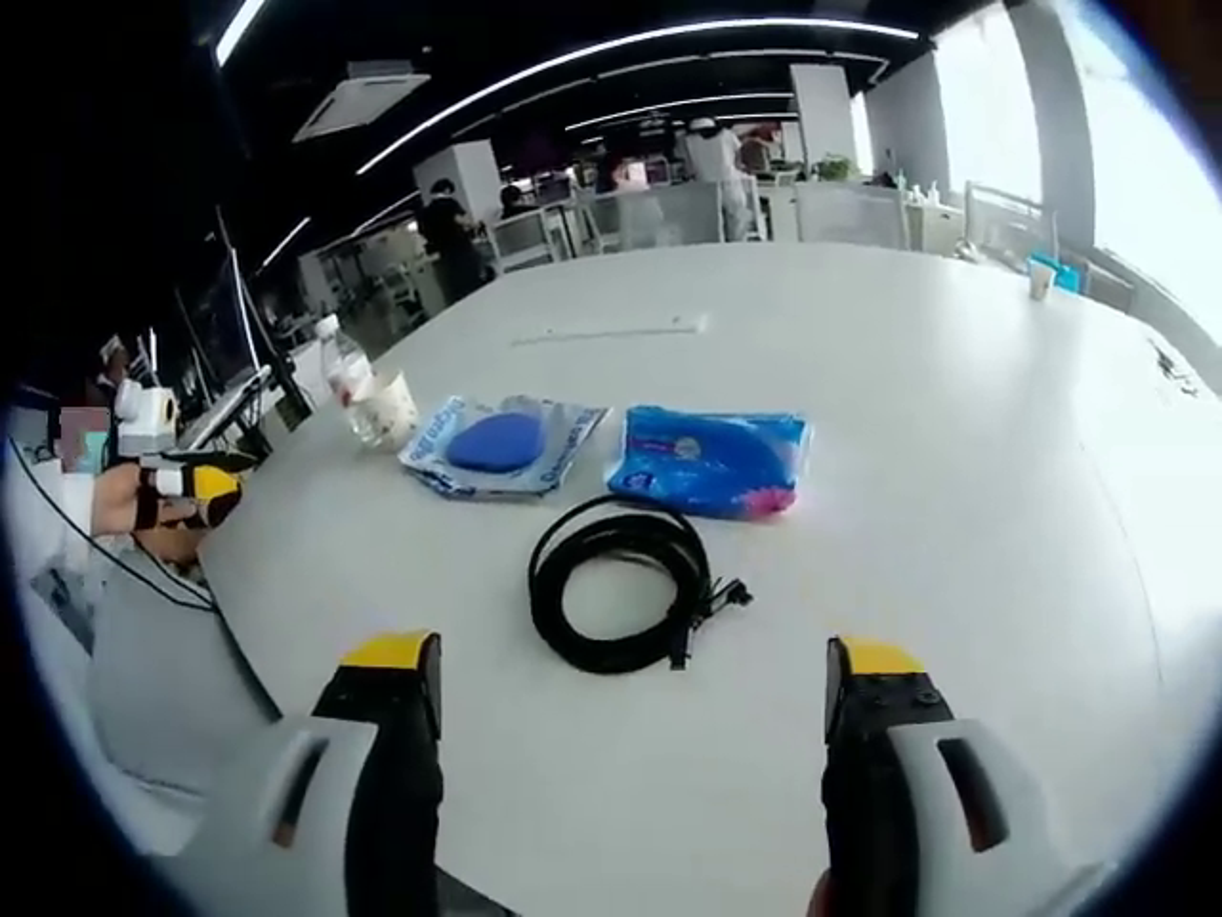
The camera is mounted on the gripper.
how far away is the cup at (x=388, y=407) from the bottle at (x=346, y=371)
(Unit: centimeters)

8.6 centimeters.

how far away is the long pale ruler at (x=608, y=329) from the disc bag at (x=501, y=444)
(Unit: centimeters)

27.8 centimeters.

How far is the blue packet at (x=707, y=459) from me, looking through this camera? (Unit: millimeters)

287 millimeters.

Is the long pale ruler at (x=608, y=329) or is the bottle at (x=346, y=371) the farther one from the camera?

The long pale ruler.

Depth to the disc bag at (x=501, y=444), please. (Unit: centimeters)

35.6 centimeters.

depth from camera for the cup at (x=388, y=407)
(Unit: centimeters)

37.8 centimeters.

